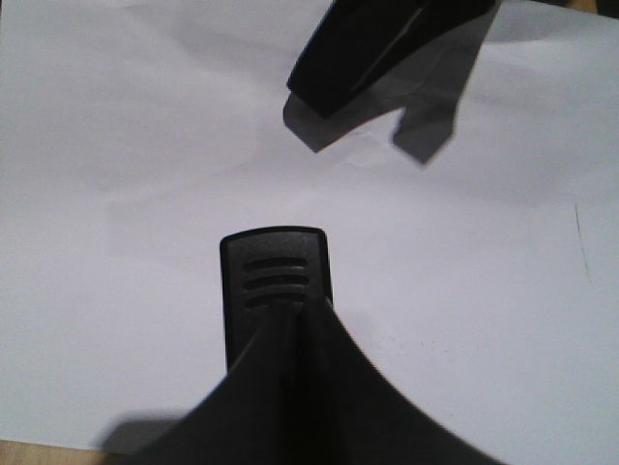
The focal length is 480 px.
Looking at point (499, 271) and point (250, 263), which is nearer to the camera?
point (250, 263)

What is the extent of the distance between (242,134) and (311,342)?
0.606 ft

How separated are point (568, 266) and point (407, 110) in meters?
0.113

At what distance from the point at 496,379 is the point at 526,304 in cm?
3.7

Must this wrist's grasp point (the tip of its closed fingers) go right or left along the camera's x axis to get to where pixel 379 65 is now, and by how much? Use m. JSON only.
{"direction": "right", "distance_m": 0.031}

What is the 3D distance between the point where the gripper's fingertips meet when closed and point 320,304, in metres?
0.014

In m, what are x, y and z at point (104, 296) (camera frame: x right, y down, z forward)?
(-0.090, 0.040, 0.223)

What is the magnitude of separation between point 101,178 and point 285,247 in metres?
0.150

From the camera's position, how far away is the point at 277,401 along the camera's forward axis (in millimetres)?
73

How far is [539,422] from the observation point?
0.192 metres

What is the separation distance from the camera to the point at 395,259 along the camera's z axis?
227 mm

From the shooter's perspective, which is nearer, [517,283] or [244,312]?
[244,312]

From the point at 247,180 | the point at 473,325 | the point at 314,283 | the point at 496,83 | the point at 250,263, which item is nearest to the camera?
the point at 250,263

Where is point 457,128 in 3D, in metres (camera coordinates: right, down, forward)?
(0.087, -0.045, 0.261)

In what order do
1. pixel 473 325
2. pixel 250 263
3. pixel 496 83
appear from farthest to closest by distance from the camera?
pixel 496 83
pixel 473 325
pixel 250 263

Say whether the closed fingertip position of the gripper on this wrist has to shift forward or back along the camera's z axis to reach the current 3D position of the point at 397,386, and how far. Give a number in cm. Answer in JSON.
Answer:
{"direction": "forward", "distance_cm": 8.4}

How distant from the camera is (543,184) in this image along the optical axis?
0.242m

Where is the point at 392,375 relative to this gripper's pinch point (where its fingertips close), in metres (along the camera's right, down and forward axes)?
(0.040, 0.040, 0.084)

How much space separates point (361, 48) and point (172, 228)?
0.126m

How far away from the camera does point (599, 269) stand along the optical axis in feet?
0.722

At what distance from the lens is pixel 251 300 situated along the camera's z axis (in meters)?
0.139

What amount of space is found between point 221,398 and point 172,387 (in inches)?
5.58

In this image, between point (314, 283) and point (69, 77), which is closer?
point (314, 283)

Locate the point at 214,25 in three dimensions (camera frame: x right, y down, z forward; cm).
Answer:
(-5.2, -11.6, 29.8)

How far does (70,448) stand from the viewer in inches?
7.68

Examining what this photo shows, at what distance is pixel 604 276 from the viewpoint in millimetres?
219

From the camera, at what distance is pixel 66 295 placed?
224 millimetres
